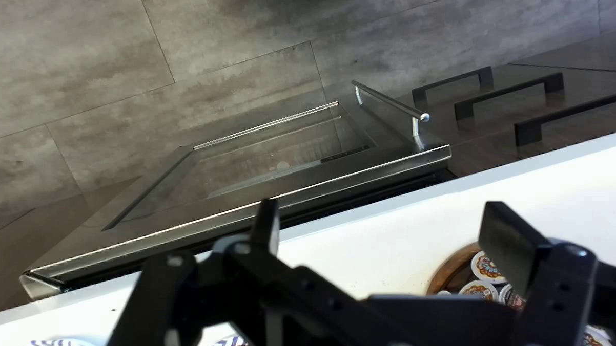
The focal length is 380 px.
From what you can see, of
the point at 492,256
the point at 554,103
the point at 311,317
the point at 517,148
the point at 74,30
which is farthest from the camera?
the point at 74,30

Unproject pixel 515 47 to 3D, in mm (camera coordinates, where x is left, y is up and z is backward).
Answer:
(-672, 407, -1221)

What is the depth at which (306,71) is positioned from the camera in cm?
122.4

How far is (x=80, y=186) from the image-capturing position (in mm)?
1320

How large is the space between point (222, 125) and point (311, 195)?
2.793 ft

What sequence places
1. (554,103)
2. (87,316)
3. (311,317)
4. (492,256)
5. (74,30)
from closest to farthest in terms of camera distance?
(311,317) < (492,256) < (87,316) < (554,103) < (74,30)

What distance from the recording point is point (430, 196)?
45.6cm

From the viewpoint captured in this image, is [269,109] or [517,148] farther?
[269,109]

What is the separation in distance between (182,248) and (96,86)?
959 millimetres

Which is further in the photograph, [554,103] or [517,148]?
[554,103]

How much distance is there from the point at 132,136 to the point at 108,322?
0.925 metres

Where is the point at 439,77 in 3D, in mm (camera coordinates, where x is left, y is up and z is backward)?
(-435, 317, -1241)

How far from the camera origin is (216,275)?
0.365ft

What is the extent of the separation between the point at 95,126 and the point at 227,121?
444mm

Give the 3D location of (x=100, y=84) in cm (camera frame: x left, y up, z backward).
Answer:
(67.3, 28.9, -122.4)

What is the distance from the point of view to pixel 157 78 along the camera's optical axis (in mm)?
1221

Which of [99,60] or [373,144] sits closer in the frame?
[373,144]

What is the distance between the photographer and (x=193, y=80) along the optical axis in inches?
48.20

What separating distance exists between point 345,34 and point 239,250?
1182 millimetres

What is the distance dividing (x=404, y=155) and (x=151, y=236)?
35.3 cm

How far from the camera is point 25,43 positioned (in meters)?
1.183

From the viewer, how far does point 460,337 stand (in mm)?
83

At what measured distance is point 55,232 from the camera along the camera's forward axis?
910 mm
